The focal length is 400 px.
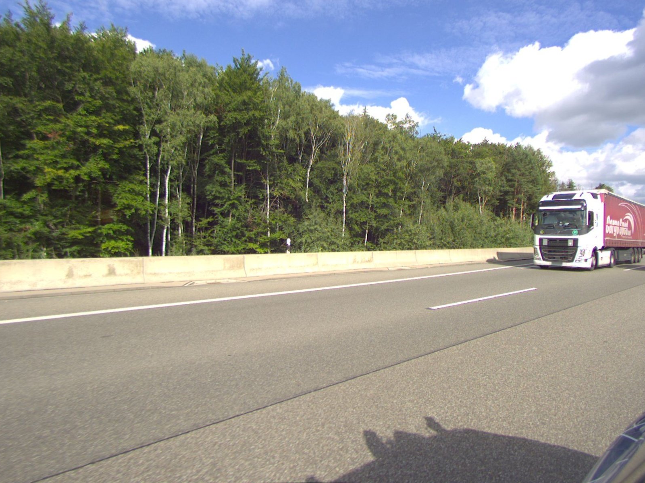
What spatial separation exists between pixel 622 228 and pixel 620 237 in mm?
598

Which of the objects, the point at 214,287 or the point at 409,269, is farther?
the point at 409,269

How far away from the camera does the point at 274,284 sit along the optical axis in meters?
12.5

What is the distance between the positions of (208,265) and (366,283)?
17.4ft

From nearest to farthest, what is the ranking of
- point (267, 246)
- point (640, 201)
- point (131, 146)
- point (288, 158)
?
1. point (640, 201)
2. point (131, 146)
3. point (267, 246)
4. point (288, 158)

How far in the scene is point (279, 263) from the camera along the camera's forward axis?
50.0ft

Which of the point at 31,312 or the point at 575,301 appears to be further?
the point at 575,301

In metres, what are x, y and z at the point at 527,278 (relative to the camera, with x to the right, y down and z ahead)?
(7.56, 1.32, 15.00)

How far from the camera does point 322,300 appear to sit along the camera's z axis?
954 centimetres

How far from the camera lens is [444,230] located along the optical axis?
192 feet

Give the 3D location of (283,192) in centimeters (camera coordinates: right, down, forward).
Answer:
(-458, -549, 4627)

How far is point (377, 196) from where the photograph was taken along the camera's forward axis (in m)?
49.9

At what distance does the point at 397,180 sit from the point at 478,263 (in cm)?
2682

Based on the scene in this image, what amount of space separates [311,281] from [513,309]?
6.56m

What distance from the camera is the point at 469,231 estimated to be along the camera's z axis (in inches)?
2281

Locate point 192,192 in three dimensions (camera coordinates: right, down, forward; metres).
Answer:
(-14.85, -5.46, 45.37)

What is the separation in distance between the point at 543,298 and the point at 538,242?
12.1 m

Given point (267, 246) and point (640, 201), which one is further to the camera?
point (267, 246)

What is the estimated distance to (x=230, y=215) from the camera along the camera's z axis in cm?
3771

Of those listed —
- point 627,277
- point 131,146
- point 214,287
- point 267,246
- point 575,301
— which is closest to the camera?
point 575,301

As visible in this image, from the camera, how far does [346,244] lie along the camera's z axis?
41827 mm

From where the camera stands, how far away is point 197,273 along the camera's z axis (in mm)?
12899

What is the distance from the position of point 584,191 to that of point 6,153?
3459 cm
